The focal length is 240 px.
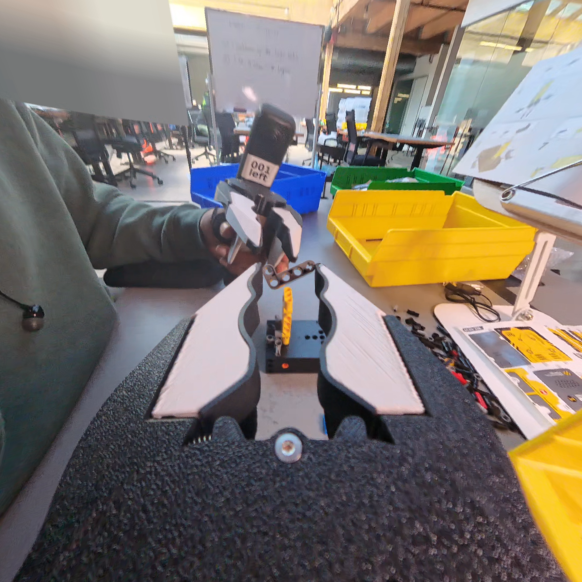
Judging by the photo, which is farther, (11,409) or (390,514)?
(11,409)

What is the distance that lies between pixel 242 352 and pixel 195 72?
609.7 cm

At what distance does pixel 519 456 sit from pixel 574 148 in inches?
9.82

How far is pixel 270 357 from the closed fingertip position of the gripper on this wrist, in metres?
0.12

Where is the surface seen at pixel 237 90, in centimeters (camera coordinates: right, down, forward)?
(-44.7, -166.3, 202.8)

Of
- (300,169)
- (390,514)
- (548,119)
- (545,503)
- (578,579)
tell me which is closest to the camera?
(390,514)

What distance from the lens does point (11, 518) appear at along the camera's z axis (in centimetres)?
15.5

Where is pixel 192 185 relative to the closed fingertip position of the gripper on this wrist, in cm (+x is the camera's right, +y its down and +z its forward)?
(-25.0, -25.2, 46.4)

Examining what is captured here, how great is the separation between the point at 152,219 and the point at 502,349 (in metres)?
0.48

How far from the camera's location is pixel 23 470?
16.9cm

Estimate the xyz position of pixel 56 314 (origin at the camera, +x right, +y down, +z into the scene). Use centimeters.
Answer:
(-22.0, 2.2, 22.8)

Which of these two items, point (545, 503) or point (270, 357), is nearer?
point (545, 503)

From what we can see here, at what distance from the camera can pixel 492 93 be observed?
4128 mm

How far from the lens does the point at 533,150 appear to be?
23.8 cm

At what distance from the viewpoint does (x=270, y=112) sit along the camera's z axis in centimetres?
25.1

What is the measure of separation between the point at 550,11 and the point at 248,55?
471.6cm

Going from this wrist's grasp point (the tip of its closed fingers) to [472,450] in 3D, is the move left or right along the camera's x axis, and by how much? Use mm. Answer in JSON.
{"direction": "right", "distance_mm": 41}

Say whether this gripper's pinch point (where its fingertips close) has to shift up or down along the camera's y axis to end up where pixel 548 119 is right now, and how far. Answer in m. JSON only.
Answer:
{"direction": "up", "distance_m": 0.152}

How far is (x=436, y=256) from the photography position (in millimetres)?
371

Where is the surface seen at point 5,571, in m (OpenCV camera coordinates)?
(-0.160, 0.157, 0.137)

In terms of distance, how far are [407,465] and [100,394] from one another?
272 mm

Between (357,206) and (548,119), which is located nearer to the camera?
(548,119)

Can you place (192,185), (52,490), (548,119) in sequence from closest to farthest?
(52,490) → (548,119) → (192,185)

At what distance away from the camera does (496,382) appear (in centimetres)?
25.3

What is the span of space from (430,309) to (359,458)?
1.179ft

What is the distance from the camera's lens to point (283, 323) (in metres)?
0.23

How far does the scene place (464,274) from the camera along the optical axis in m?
0.41
